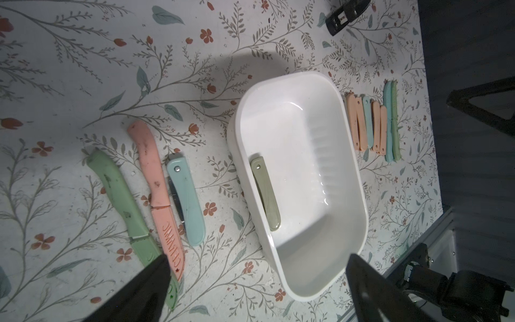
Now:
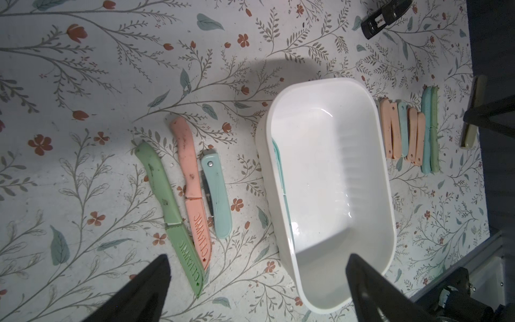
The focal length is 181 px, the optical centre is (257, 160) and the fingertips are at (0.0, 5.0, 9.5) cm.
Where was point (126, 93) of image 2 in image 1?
[71, 95]
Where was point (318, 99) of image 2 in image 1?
[288, 94]
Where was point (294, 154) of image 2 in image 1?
[268, 149]
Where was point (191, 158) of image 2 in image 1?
[155, 164]
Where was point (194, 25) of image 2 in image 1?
[149, 18]
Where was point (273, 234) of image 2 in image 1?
[253, 232]
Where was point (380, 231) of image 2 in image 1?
[354, 215]
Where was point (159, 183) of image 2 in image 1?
[119, 194]
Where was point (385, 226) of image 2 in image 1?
[358, 210]
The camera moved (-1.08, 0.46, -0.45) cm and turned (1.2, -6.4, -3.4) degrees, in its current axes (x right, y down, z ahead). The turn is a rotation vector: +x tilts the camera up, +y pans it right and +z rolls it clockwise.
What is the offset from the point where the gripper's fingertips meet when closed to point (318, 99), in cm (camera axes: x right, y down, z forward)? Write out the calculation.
Match in image 1: (288, 94)
Lens distortion: small
Without the rotation = (288, 94) rotated by (-1.2, 6.4, 3.4) degrees = (313, 99)
Parallax in x = 313 - 318 = -5 px, too small to triangulate
Depth by eye ≈ 25.7 cm
Right of the camera ≈ 8.8 cm
Down from the camera ≈ -8.1 cm
From the fingertips = (right, down, depth) - fingertips = (8.8, -8.1, 25.7) - (0.0, 5.0, 9.5) = (8.8, -13.1, 16.2) cm
Would the fingertips close on that exact spot? no
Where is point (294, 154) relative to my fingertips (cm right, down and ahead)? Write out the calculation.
Match in image 1: (268, 149)
Lens distortion: small
Without the rotation = (268, 149) rotated by (-1.2, 6.4, 3.4) degrees = (289, 154)
Parallax in x = 289 - 294 = -5 px, too small to triangulate
Depth by eye ≈ 25.8 cm
Right of the camera = (x - centre x) · depth / focal length = (294 - 257) · 25.8 / 181 = 5.3 cm
Down from the camera = (y - centre y) · depth / focal length = (154 - 160) · 25.8 / 181 = -0.9 cm
From the fingertips = (right, down, depth) - fingertips = (5.3, -0.9, 25.8) - (0.0, 5.0, 9.5) = (5.3, -5.9, 16.3) cm
Would the fingertips close on that exact spot? no
